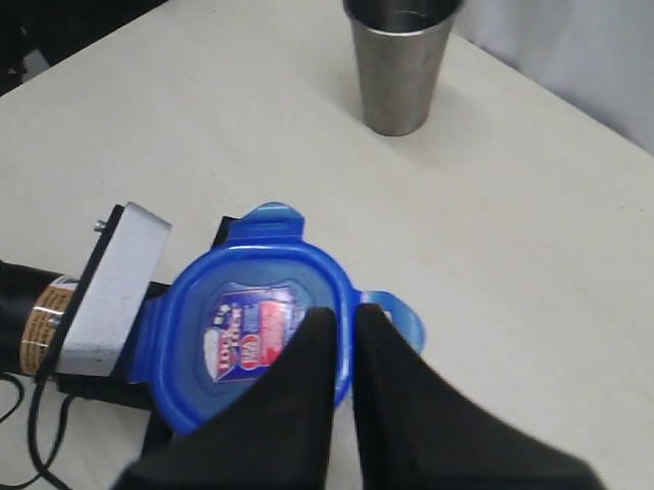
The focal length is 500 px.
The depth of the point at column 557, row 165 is 415 mm.
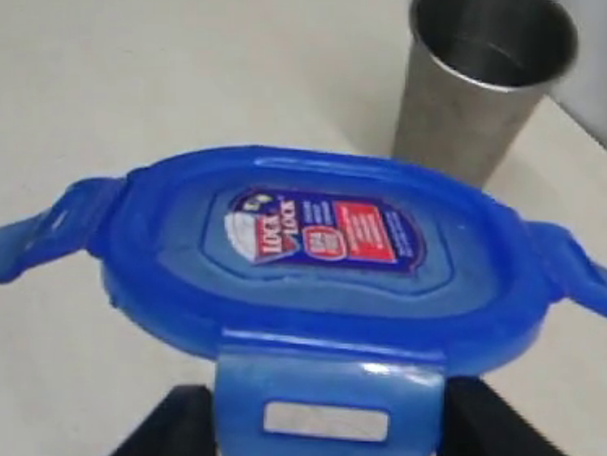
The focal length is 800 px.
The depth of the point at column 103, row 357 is 411 mm.
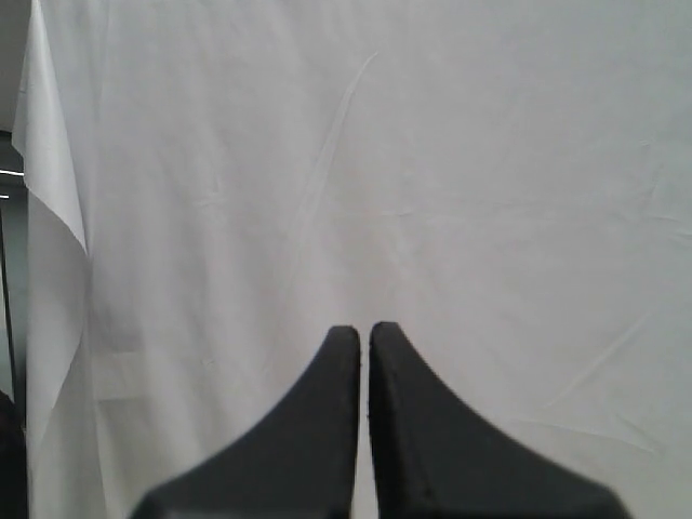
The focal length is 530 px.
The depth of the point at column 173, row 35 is 848 mm.
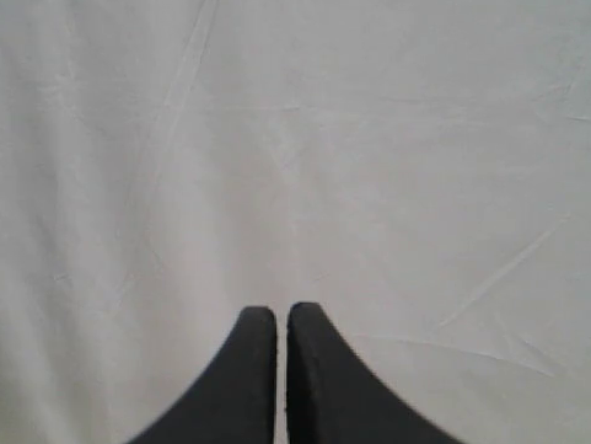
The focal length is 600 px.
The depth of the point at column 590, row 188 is 652 mm.
